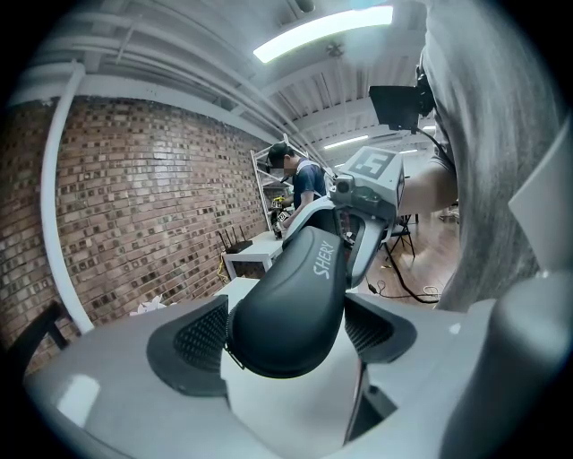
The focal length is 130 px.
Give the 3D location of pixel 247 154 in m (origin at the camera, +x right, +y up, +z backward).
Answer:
(-0.569, 1.073, -1.816)

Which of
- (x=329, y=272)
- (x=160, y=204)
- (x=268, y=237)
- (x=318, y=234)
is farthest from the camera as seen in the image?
(x=268, y=237)

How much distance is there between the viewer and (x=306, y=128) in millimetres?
2655

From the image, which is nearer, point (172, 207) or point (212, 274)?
point (172, 207)

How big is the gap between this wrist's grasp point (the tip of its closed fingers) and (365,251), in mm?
83

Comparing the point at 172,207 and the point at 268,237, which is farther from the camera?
the point at 268,237

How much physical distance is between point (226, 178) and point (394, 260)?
2.463 m

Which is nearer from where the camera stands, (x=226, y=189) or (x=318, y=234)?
(x=318, y=234)

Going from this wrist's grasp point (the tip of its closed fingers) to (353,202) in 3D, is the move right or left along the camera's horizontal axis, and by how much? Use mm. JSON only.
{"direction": "right", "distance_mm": 85}

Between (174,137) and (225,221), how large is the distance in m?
0.988

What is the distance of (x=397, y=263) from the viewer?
1511 millimetres

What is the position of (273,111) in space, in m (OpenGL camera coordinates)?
(-0.217, 2.004, -1.911)

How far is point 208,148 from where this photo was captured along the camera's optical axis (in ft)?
4.050

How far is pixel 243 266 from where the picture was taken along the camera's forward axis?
59.03 inches

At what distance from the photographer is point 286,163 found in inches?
39.61

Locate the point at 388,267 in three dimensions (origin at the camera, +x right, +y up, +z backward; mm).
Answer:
(1354, -539, -1500)

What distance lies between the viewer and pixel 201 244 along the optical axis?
1.108 m

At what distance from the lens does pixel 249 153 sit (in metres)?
1.850

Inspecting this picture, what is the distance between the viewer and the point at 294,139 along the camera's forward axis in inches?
110.02

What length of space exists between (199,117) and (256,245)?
1578 mm

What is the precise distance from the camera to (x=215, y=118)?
1306 millimetres

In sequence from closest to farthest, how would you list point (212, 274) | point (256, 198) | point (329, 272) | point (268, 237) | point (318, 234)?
point (329, 272) → point (318, 234) → point (212, 274) → point (268, 237) → point (256, 198)

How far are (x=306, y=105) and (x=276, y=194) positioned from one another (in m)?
2.018

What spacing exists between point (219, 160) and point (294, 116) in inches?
88.39

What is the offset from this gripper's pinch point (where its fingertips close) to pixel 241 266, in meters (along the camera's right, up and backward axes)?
(-0.518, -0.399, -1.350)

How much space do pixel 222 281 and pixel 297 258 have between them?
1.392 m

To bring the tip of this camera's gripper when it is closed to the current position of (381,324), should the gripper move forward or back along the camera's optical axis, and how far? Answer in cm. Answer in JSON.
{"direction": "back", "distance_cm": 5.7}
